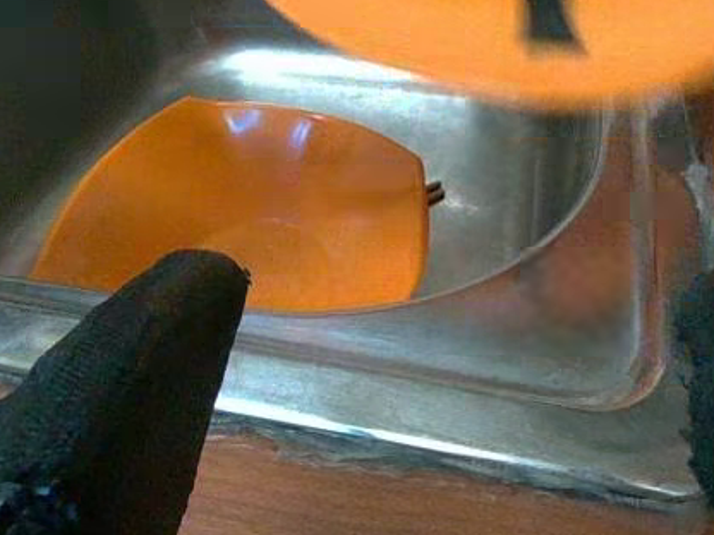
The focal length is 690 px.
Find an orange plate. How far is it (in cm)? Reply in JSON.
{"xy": [309, 198], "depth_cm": 39.3}
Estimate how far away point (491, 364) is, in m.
0.17
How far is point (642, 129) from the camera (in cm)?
22.6
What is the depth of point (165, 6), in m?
0.50
